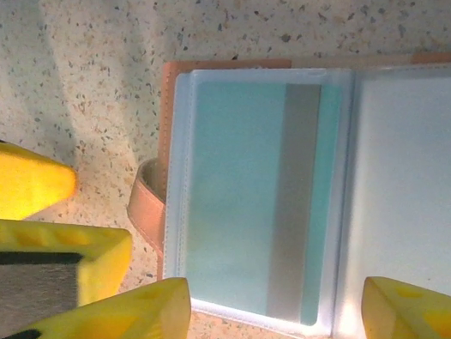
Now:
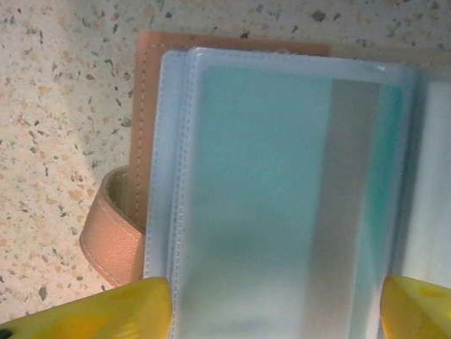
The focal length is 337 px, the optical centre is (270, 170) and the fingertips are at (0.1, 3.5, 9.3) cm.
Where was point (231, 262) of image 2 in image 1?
[220, 225]
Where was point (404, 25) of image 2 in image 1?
[349, 38]
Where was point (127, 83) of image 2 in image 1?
[159, 99]
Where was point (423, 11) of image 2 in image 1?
[364, 25]
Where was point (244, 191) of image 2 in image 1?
[228, 173]
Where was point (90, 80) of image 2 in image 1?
[137, 98]
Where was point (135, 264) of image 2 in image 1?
[161, 225]
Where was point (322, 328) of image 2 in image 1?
[284, 276]
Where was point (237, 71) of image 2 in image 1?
[219, 85]
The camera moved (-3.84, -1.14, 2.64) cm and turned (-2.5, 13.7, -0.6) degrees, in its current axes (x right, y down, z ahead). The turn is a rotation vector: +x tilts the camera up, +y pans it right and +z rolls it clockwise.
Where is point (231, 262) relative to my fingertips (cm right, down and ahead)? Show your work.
Same point in image 1: (220, 225)
Lens distortion: small
Corrected for the turn = (220, 225) rotated by (2.5, -13.7, 0.6) degrees = (133, 212)
Parallax in x = 133 − 231 = -98 px
Pixels from centre = 133 − 270 = -137 px
Depth = (focal length × move right − pixels from centre × move ahead) ÷ parallax = (337 × (-3.84) − (-137) × 2.64) ÷ (-98) = (-1294.08 − (-361.68)) ÷ (-98) = -932.4 ÷ (-98) = 9.5 cm
Right of the camera = (x − centre x) × depth ÷ focal length = (231 − 270) × 9.5 ÷ 337 = -1.1 cm
Down from the camera = (y − centre y) × depth ÷ focal length = (262 − 170) × 9.5 ÷ 337 = 2.6 cm
From the fingertips = (right, down, depth) − fingertips = (-1.1, 2.6, 9.5) − (0.1, 3.5, 9.3) = (-1.2, -0.9, 0.2) cm
Would the fingertips close on that exact spot? maybe
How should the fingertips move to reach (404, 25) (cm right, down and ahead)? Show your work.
Same point in image 1: (349, 38)
Lens distortion: small
Corrected for the turn = (349, 38) rotated by (2.5, -13.7, 0.6) degrees = (269, 25)
Parallax in x = 269 − 404 = -135 px
Pixels from centre = 269 − 270 = -1 px
Depth = (focal length × move right − pixels from centre × move ahead) ÷ parallax = (337 × (-3.84) − (-1) × 2.64) ÷ (-135) = (-1294.08 − (-2.64)) ÷ (-135) = -1291.44 ÷ (-135) = 9.6 cm
Right of the camera = (x − centre x) × depth ÷ focal length = (404 − 270) × 9.6 ÷ 337 = 3.8 cm
Down from the camera = (y − centre y) × depth ÷ focal length = (25 − 170) × 9.6 ÷ 337 = -4.1 cm
From the fingertips = (right, down, depth) − fingertips = (3.8, -4.1, 9.6) − (0.1, 3.5, 9.3) = (3.7, -7.6, 0.3) cm
Would the fingertips close on that exact spot? no
